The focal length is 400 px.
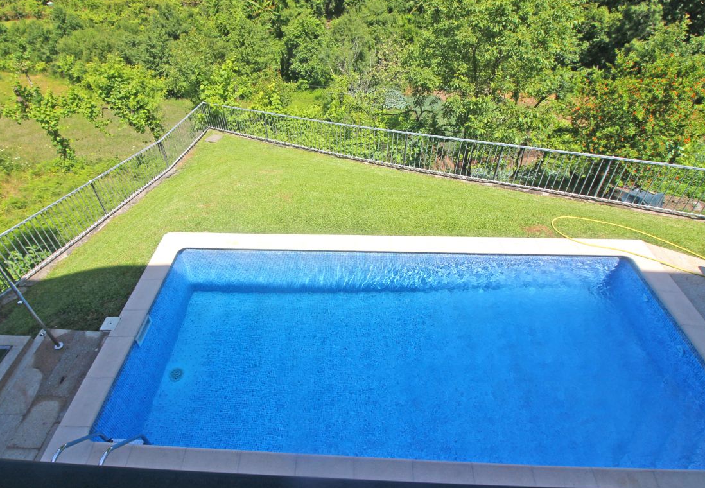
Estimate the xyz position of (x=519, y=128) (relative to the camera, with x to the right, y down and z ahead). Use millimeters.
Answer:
(4879, -3407, 11781)

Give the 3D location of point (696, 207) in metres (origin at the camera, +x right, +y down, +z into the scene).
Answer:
(7.61, -0.84, 9.09)

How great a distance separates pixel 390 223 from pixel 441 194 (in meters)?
1.88

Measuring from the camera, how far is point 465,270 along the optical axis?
8.13 metres

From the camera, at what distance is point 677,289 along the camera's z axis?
7.26 meters

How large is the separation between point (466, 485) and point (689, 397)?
7.57m

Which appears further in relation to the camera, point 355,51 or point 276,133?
point 355,51

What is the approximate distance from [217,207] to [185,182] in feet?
6.96

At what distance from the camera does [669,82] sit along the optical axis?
10036 mm

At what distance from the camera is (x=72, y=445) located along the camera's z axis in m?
5.01

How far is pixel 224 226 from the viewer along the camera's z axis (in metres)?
8.81

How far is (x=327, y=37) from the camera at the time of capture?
27255mm

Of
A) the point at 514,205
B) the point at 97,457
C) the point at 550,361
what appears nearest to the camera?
the point at 97,457

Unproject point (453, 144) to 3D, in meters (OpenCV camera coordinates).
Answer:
(3.14, -3.14, 12.48)

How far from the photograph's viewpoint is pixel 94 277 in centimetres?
741

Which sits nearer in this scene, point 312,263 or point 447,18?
point 312,263

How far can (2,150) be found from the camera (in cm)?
1728

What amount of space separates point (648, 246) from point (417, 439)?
20.1 feet

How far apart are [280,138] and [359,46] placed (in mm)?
15742

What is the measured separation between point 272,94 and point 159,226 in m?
9.97

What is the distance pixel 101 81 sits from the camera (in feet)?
39.7

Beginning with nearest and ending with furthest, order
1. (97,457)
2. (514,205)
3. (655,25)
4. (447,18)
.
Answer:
(97,457)
(514,205)
(447,18)
(655,25)

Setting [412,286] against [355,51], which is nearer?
[412,286]
